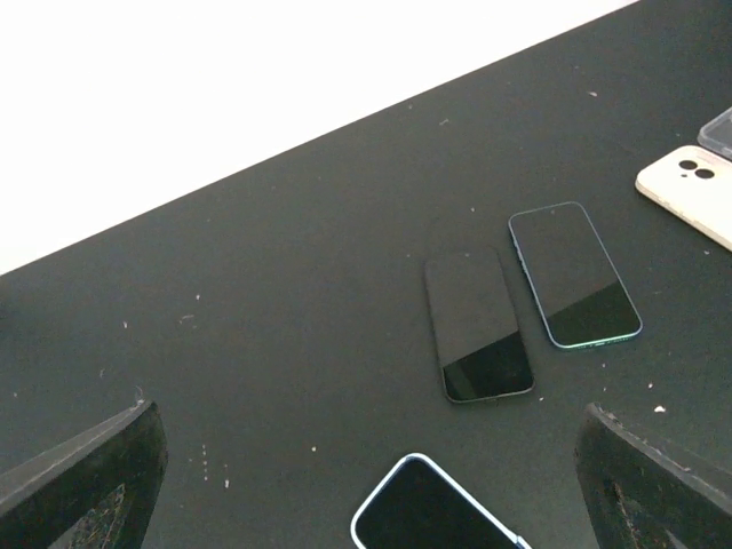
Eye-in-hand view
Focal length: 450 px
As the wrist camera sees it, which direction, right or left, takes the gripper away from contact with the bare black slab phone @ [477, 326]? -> left
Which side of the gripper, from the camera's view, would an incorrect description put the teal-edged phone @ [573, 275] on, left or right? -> left
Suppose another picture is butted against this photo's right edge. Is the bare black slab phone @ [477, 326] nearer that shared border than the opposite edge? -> yes
